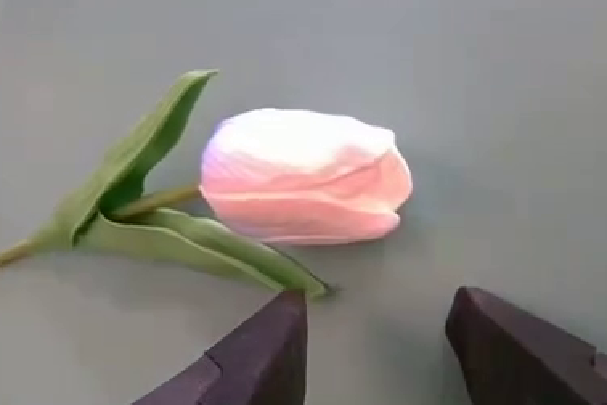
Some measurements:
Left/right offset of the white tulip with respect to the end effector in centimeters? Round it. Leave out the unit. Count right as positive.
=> -2
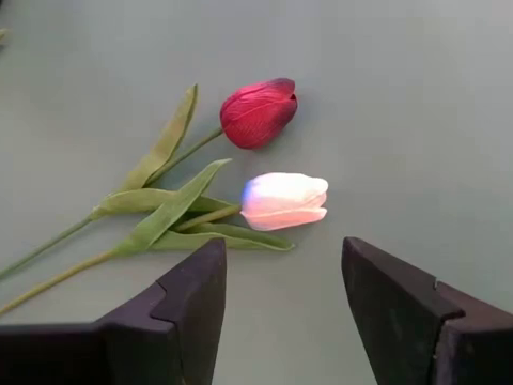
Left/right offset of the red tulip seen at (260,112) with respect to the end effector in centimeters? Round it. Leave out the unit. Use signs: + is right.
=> -1
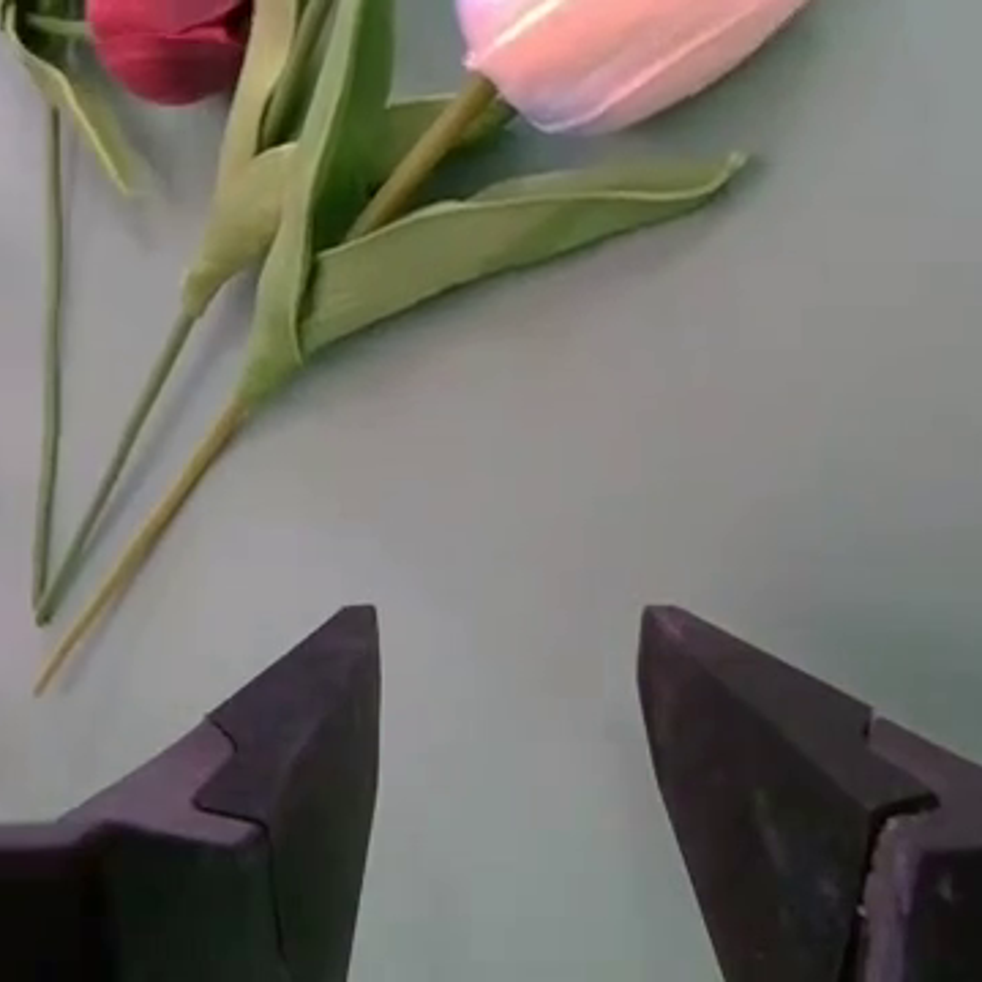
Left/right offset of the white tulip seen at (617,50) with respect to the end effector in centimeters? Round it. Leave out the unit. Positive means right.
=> +1
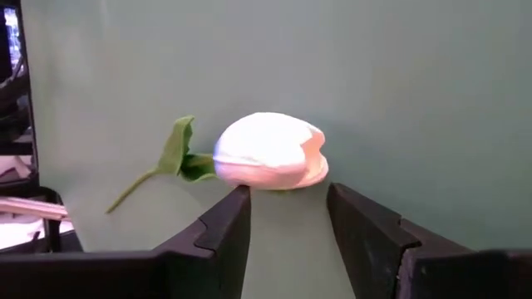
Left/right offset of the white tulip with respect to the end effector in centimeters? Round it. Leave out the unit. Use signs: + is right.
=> -1
